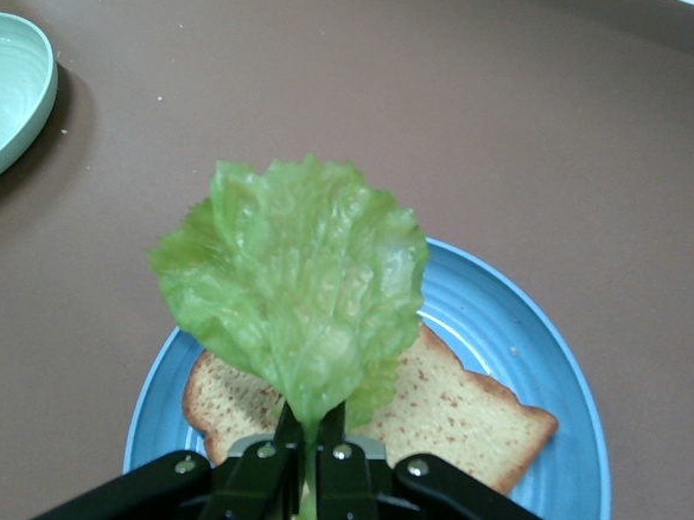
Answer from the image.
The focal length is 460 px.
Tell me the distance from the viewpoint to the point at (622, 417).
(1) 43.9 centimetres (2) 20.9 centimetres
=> 2
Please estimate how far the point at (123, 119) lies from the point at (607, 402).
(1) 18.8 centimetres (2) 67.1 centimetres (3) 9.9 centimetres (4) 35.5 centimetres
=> 4
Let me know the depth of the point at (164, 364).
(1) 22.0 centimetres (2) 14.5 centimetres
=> 1
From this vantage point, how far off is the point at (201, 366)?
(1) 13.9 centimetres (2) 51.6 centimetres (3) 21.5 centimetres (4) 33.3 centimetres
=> 3
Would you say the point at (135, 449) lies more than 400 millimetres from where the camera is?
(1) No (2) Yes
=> 1
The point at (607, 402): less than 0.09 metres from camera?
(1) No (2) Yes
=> 1
